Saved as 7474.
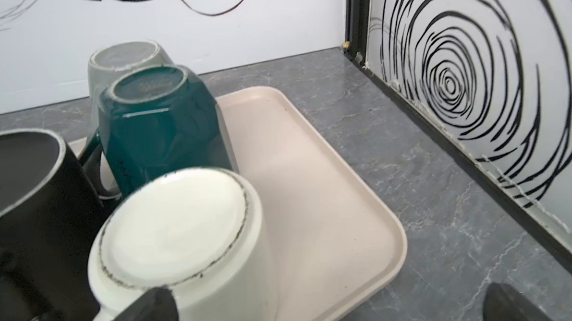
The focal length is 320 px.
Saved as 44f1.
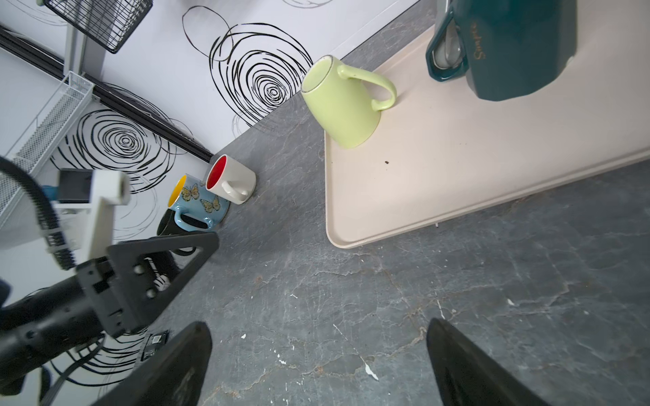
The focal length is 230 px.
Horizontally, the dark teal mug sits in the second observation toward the right.
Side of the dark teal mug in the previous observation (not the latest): left.
